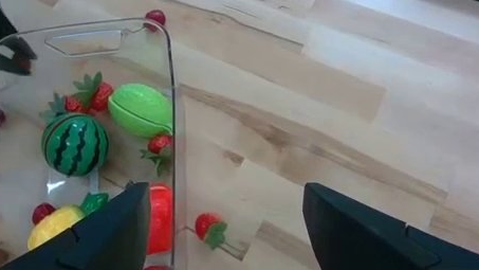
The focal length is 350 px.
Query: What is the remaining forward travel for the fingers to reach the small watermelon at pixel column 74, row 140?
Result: Approximately 0.200 m.
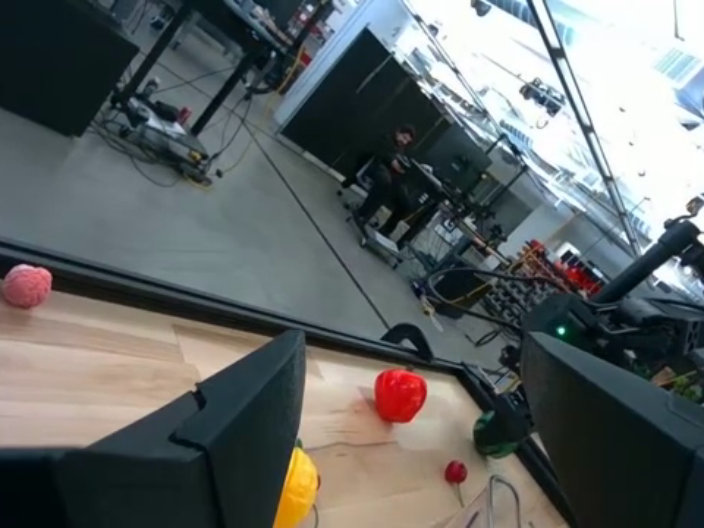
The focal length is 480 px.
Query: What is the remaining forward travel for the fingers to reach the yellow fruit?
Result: Approximately 0.121 m.
